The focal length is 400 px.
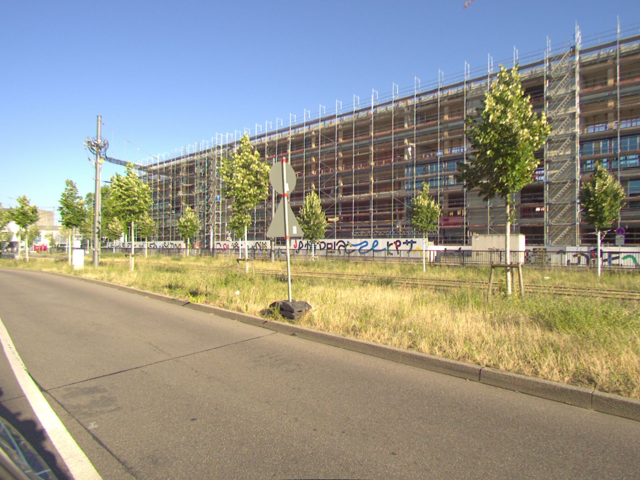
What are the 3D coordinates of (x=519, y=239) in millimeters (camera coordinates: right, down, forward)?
(18337, -109, 36417)

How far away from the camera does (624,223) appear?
36258 mm

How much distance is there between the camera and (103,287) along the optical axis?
14.2m

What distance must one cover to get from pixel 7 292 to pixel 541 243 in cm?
4112

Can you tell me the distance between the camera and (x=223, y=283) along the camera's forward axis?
13428 mm

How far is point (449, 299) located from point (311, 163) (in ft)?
170

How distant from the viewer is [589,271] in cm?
2233

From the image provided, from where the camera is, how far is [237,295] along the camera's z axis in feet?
31.0

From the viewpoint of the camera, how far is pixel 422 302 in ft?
30.3

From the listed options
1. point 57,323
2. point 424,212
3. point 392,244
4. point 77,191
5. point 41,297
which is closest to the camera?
point 57,323

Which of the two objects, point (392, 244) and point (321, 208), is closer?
point (321, 208)

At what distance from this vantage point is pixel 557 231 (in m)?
39.6

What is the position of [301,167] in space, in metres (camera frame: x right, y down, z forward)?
(-3.14, -12.46, 70.68)

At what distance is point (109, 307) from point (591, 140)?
4334 centimetres

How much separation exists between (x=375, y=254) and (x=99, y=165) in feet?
94.8

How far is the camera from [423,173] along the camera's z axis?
48.9 meters

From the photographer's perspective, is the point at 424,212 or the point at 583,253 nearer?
the point at 424,212

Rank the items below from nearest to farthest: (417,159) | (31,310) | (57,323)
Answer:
(57,323), (31,310), (417,159)

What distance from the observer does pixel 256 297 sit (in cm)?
969

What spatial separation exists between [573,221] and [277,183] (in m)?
37.7

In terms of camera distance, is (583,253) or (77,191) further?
(583,253)

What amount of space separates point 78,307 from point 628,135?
150ft

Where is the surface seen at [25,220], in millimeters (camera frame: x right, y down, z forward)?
(-25459, -1660, 35011)
